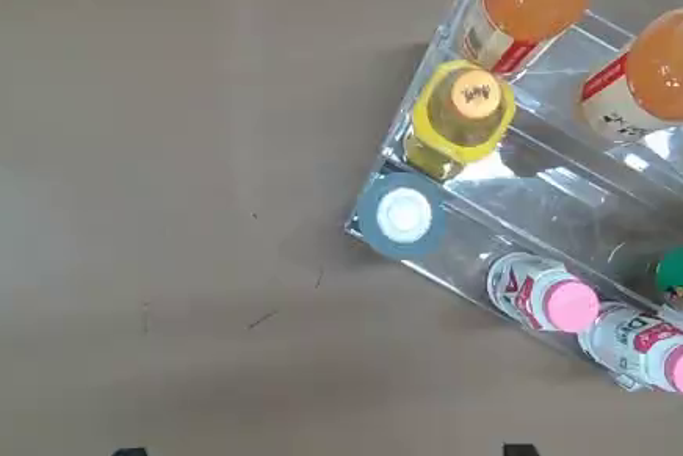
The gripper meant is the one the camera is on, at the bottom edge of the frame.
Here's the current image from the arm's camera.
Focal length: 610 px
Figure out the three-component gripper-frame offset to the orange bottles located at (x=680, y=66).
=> The three-part move needed to put the fingertips on the orange bottles located at (x=680, y=66) is 174 millimetres to the right, 125 millimetres up and 178 millimetres forward.
